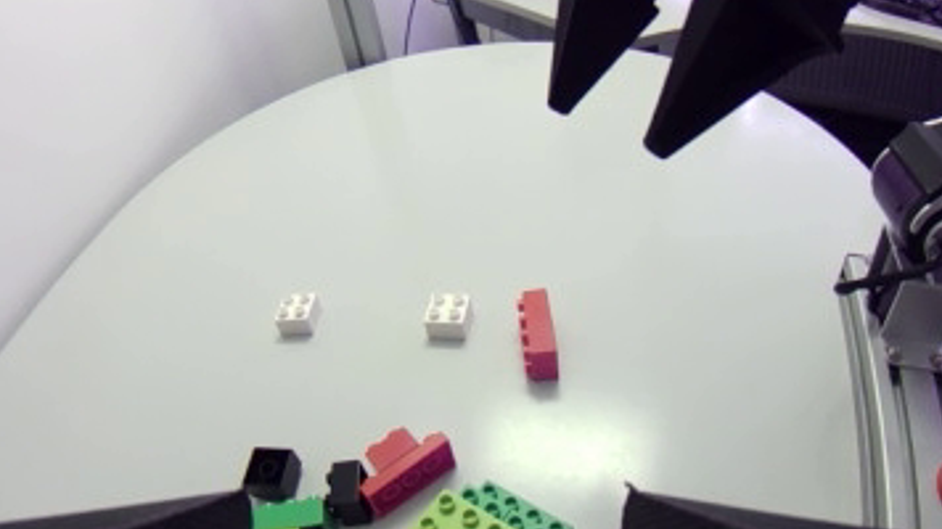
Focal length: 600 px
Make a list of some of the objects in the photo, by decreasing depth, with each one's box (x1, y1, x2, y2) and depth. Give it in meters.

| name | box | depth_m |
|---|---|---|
| white toy brick | [275, 294, 320, 339] | 0.496 |
| white toy brick | [423, 294, 471, 341] | 0.458 |
| red toy brick | [519, 288, 558, 381] | 0.426 |
| black toy brick | [243, 447, 302, 500] | 0.396 |
| red toy brick | [360, 428, 455, 516] | 0.366 |
| black toy brick | [325, 460, 373, 526] | 0.354 |

